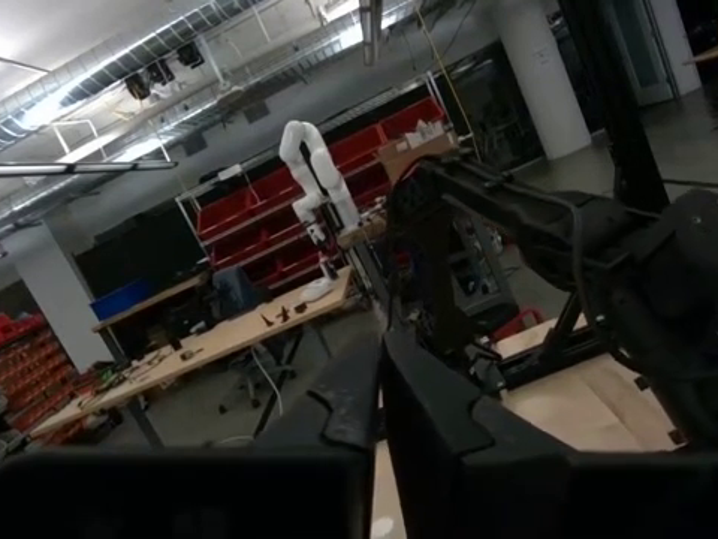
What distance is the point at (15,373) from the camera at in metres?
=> I'd estimate 4.09 m.
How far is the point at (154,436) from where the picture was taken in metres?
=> That's 2.87 m.
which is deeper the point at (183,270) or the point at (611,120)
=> The point at (183,270) sits farther back.
